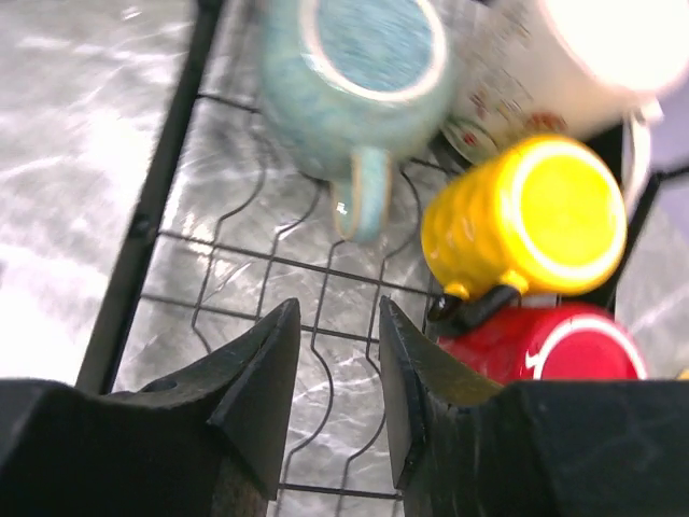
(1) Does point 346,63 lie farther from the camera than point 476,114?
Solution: no
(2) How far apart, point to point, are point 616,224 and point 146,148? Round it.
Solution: 11 inches
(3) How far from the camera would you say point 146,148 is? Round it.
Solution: 11 inches
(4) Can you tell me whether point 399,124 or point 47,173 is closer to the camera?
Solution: point 399,124
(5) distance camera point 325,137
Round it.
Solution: 8 inches
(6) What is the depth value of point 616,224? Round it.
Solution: 9 inches
